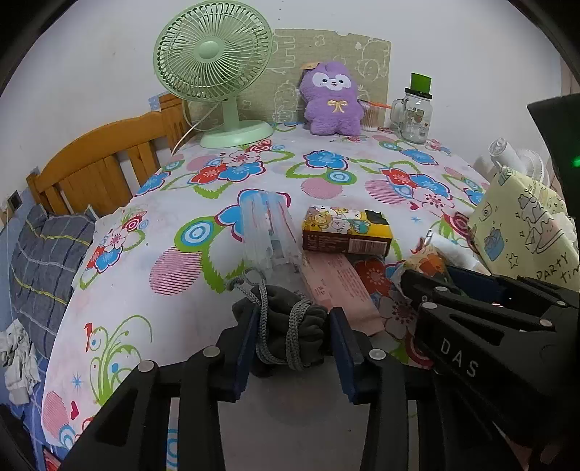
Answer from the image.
Q: At what distance from the camera does the yellow cartoon tissue pack near <333, 229> appear? Round it.
A: 17 cm
Q: how long the yellow cartoon tissue pack near <333, 229> in real life
Round it.
A: 7 cm
Q: Estimate the distance between the camera and the purple plush toy. Round it.
A: 41 cm
